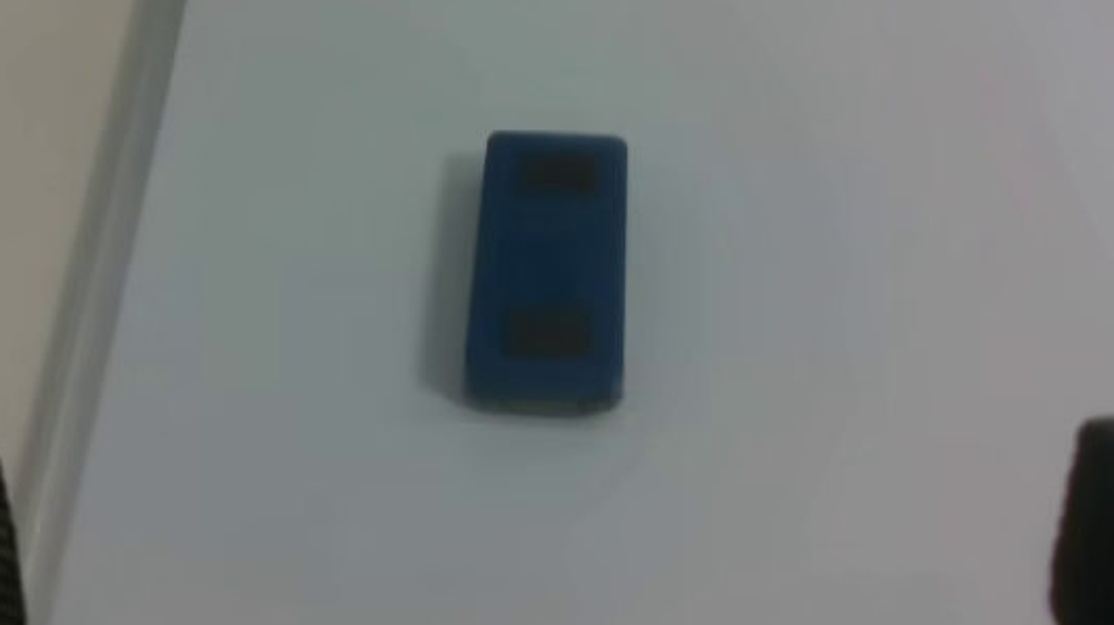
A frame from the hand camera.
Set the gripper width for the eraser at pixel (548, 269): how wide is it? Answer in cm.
Probably around 5.4 cm.
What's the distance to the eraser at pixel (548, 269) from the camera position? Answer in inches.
Estimated at 18.2 in.
